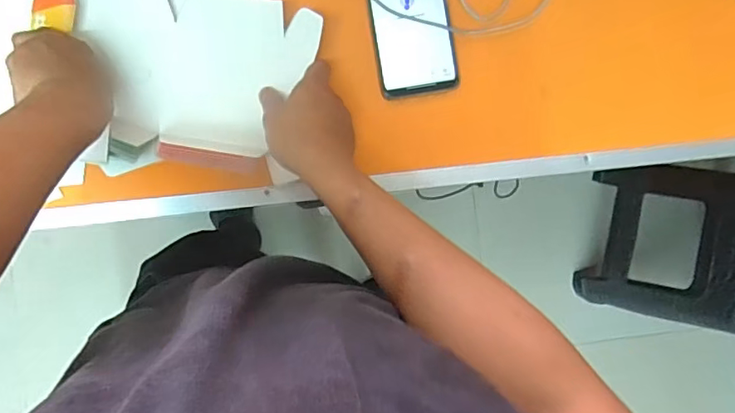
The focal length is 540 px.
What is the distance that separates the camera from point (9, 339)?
124.2cm

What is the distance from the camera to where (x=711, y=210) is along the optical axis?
3.250 ft

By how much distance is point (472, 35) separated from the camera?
1.778 feet

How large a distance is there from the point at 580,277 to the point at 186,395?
1.362m

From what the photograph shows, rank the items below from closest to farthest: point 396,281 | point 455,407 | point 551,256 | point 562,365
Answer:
point 455,407
point 562,365
point 396,281
point 551,256

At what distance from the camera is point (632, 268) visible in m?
1.236

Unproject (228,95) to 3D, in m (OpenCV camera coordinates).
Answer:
(-0.138, -0.111, 0.528)

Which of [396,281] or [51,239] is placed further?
[51,239]

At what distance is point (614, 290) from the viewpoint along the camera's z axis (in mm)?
1296

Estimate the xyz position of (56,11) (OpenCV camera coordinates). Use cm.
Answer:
(-29.7, -18.6, 49.8)

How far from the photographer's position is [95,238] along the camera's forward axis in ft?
4.293

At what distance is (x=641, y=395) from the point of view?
1642 millimetres

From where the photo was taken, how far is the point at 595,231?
134.8 centimetres

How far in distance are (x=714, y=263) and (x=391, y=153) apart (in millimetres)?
760

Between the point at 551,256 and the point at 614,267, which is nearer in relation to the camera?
the point at 614,267

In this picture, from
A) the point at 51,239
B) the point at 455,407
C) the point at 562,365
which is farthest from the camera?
the point at 51,239

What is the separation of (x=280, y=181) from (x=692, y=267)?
887mm

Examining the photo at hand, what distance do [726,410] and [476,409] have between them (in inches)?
60.39

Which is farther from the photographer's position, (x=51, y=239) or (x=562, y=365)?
(x=51, y=239)

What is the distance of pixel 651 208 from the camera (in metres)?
1.161

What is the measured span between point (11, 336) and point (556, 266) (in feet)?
4.413

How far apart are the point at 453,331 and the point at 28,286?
1231 millimetres

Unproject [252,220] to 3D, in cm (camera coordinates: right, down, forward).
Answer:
(-28.7, 3.4, 134.2)
